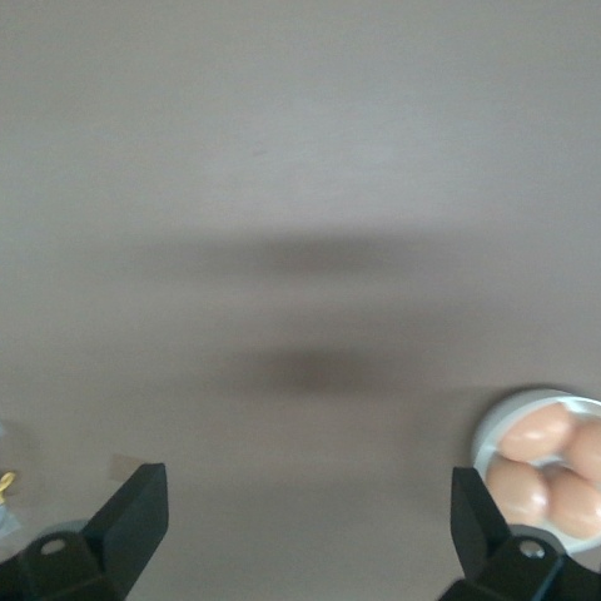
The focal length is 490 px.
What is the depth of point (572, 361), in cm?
36.2
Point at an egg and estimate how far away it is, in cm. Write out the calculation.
Pixel: (539, 435)
Endpoints: (500, 454), (572, 418)
Size in pixels = sqrt((572 - 500)^2 + (454 - 418)^2) = 80 px
Physical size ≈ 5.5 cm
Distance = focal length * physical size / size in pixels = 490 * 5.5 / 80 = 33.7 cm
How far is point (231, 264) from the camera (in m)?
0.347
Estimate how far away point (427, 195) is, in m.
0.340
